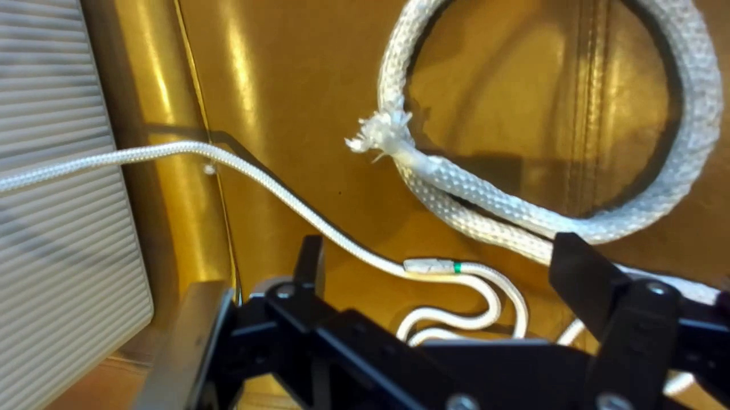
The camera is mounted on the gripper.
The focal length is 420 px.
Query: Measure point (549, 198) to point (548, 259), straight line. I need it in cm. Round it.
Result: About 3 cm
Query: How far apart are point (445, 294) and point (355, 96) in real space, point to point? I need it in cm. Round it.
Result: About 13 cm
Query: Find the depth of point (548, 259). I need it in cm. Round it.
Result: About 22 cm
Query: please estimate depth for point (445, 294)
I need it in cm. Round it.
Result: About 25 cm
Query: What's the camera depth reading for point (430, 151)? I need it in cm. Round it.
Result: About 23 cm
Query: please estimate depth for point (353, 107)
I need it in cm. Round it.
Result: About 24 cm
